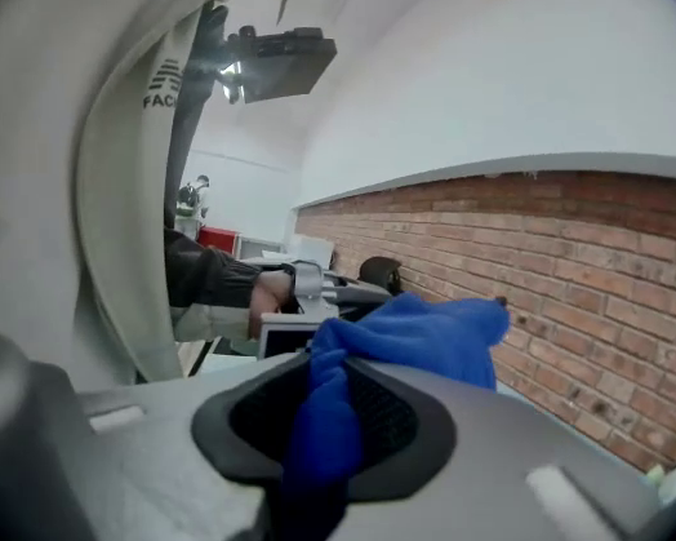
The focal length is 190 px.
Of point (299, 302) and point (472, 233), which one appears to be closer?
point (299, 302)

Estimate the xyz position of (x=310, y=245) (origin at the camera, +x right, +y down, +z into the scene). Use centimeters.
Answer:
(-23.5, -20.7, 163.9)

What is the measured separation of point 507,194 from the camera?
540 mm

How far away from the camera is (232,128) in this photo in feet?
9.489

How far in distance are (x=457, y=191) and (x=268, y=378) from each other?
931 mm

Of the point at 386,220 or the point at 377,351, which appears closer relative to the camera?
the point at 377,351

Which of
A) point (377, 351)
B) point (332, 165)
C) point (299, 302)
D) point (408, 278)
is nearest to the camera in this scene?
point (377, 351)

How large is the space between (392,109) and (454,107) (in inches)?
19.86

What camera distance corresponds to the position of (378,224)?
1230mm

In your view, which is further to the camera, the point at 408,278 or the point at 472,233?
the point at 408,278

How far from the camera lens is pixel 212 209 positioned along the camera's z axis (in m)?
3.101

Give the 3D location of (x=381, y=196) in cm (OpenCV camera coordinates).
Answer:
(28.9, -48.4, 123.1)

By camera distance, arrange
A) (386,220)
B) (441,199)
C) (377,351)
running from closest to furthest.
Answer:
(377,351)
(441,199)
(386,220)

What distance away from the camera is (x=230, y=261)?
16.2 centimetres

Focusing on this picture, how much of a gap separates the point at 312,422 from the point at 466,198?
0.892m

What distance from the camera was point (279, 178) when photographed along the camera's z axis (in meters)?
3.396

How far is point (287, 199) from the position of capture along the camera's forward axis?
349.6cm

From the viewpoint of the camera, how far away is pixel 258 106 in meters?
2.934

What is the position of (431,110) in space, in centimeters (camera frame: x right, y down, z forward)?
(43.3, -71.7, 68.7)

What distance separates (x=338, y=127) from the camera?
1.736 meters

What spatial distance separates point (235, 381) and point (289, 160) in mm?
4053

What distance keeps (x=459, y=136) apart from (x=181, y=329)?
914 mm

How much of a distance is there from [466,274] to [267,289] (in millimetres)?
754
